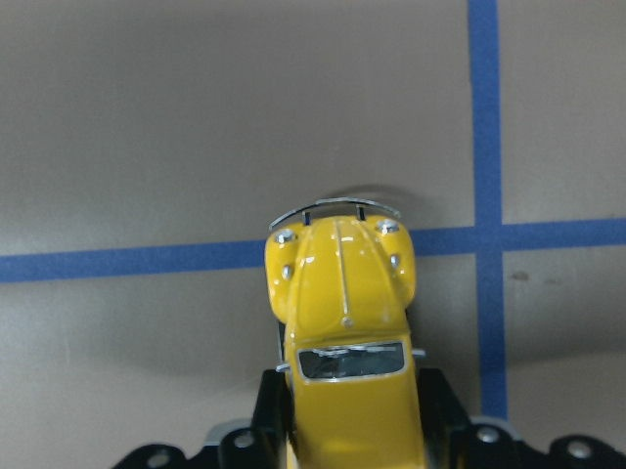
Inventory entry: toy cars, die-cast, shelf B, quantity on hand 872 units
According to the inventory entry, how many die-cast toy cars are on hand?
There are 872 units on hand.
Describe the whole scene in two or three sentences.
Seen from above, a shiny yellow toy car with rounded fenders and a silver front bumper sits between the dark jaws of a gripper at the bottom of the view. Beneath it is a plain greyish surface with blue lines that cross to the right of the car.
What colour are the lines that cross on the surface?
Blue
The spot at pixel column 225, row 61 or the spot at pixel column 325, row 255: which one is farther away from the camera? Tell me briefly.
The spot at pixel column 225, row 61.
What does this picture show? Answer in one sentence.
A yellow toy car is held between the dark fingers of a gripper above a greyish surface marked with blue lines.
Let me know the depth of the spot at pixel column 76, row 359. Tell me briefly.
17.1 cm.
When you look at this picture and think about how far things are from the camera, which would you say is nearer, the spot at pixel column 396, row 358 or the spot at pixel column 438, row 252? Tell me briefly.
Should be the spot at pixel column 396, row 358.
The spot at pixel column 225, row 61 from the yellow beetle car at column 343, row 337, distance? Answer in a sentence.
The distance is about 10.5 cm.
